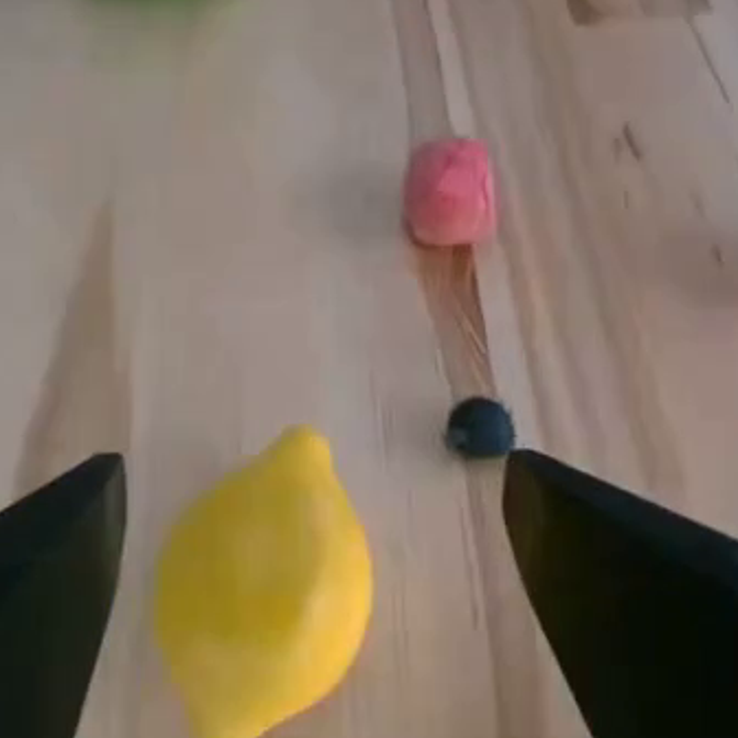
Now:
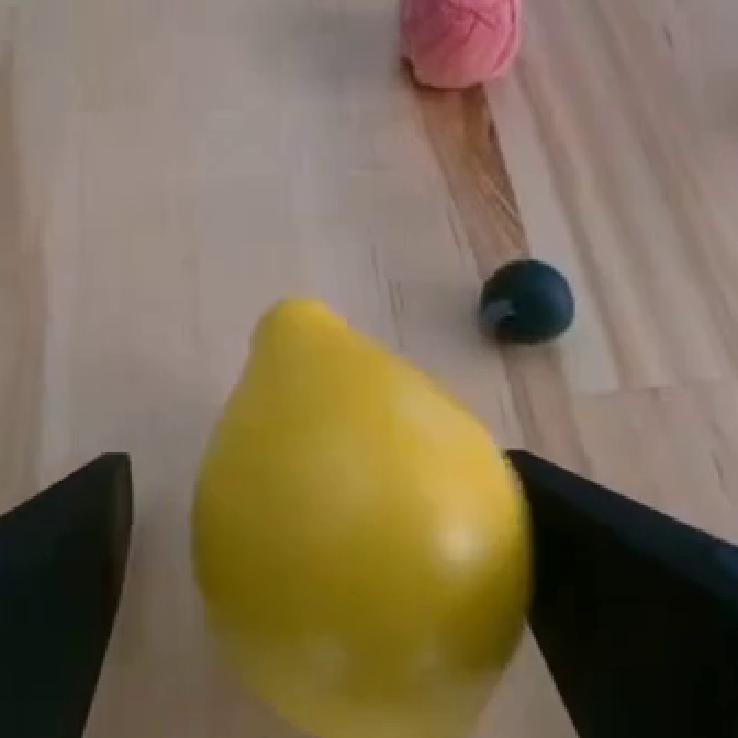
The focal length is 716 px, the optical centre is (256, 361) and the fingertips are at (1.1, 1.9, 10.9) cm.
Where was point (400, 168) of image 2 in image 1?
[398, 308]
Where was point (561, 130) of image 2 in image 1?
[529, 280]
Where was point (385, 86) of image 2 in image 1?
[392, 241]
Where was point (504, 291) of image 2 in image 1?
[462, 421]
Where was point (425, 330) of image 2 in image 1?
[405, 446]
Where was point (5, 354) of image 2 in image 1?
[103, 441]
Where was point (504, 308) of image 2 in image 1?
[461, 435]
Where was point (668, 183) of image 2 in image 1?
[613, 329]
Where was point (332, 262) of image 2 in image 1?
[340, 385]
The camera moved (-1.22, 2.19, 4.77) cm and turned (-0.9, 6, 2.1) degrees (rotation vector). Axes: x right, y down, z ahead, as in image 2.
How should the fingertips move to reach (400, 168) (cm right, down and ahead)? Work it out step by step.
In image 1: (398, 308)
Lens distortion: small
Without the rotation = (398, 308) rotated by (0.9, -6, -2.1) degrees = (319, 294)
Shift in y = 294 − 168 = 126 px
Pixels from centre = 294 − 361 = -67 px
Depth = (focal length × move down − pixels from centre × move ahead) ÷ shift = (716 × 2.19 − (-67) × 4.77) ÷ 126 = (1568.04 − (-319.59)) ÷ 126 = 1887.63 ÷ 126 = 15.0 cm
Right of the camera = (x − centre x) × depth ÷ focal length = (400 − 256) × 15.0 ÷ 716 = 3.0 cm
Down from the camera = (y − centre y) × depth ÷ focal length = (168 − 361) × 15.0 ÷ 716 = -4.0 cm
Offset = (right, down, depth) − fingertips = (3.0, -4.0, 15.0) − (1.1, 1.9, 10.9) = (1.9, -5.9, 4.1) cm
Would closing now pinch that exact spot? no
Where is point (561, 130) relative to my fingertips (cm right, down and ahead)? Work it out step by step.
In image 1: (529, 280)
Lens distortion: small
Without the rotation = (529, 280) rotated by (0.9, -6, -2.1) degrees = (443, 263)
Shift in y = 263 − 130 = 133 px
Pixels from centre = 263 − 361 = -98 px
Depth = (focal length × move down − pixels from centre × move ahead) ÷ shift = (716 × 2.19 − (-98) × 4.77) ÷ 133 = (1568.04 − (-467.46)) ÷ 133 = 2035.5 ÷ 133 = 15.3 cm
Right of the camera = (x − centre x) × depth ÷ focal length = (561 − 256) × 15.3 ÷ 716 = 6.5 cm
Down from the camera = (y − centre y) × depth ÷ focal length = (130 − 361) × 15.3 ÷ 716 = -4.9 cm
Offset = (right, down, depth) − fingertips = (6.5, -4.9, 15.3) − (1.1, 1.9, 10.9) = (5.4, -6.8, 4.4) cm
Would closing now pinch that exact spot? no
